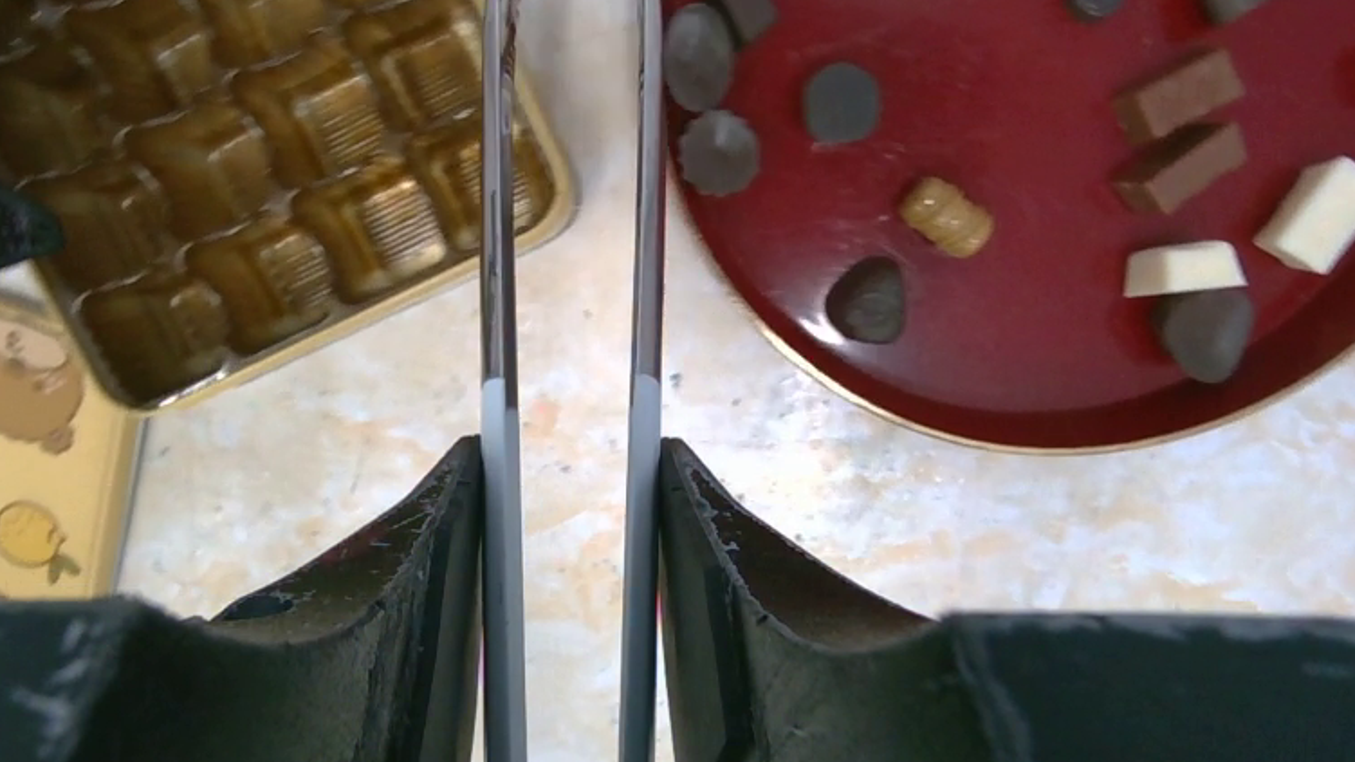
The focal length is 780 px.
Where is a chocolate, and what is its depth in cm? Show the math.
Pixel: (1200, 152)
Edges: (1164, 139), (1199, 191)
Size in pixels = sqrt((1199 - 1164)**2 + (191 - 139)**2) = 63 px
Real size ~ 2.3 cm
Distance = focal length * real size / size in pixels = 780 * 2.3 / 63 = 28.5 cm
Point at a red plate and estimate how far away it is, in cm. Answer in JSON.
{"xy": [1025, 367], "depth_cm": 30.4}
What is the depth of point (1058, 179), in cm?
29.4
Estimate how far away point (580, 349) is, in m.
0.317
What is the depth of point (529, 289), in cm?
31.5
